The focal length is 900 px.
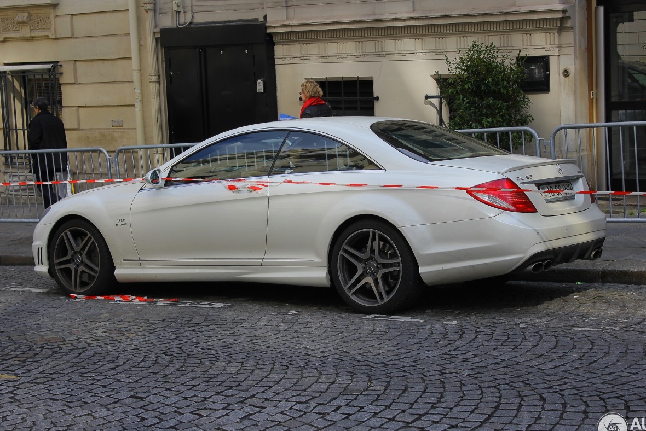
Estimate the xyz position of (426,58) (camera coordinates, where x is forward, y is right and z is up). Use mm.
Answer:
(13952, 1606, 2449)

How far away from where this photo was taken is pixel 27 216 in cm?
1227

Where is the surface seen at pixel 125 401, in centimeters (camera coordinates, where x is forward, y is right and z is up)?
(492, -108, -102)

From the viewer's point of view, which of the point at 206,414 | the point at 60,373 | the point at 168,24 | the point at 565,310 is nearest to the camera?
the point at 206,414

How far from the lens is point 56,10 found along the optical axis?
56.2ft

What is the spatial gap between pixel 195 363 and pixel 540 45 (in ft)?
29.5

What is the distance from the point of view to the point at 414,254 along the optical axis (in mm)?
6497

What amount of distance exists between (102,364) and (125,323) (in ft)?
4.17

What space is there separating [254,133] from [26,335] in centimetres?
239

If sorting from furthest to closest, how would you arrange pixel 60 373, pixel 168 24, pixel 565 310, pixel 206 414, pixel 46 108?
pixel 168 24 → pixel 46 108 → pixel 565 310 → pixel 60 373 → pixel 206 414

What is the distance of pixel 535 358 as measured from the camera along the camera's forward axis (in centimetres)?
533

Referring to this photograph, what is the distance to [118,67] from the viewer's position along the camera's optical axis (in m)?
16.7

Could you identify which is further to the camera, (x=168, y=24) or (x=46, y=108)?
(x=168, y=24)

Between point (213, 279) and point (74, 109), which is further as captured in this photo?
point (74, 109)

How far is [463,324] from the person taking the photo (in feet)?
20.8

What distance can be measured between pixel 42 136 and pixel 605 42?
27.6 ft

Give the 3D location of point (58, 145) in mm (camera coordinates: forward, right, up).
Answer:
(13175, -3873, 1023)

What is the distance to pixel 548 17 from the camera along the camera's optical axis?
12702mm

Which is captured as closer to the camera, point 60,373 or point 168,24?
point 60,373

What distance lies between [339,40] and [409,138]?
7767mm

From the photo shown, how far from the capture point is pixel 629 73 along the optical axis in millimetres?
13203

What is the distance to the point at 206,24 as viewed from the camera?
617 inches

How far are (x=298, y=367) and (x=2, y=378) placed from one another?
1.83 m
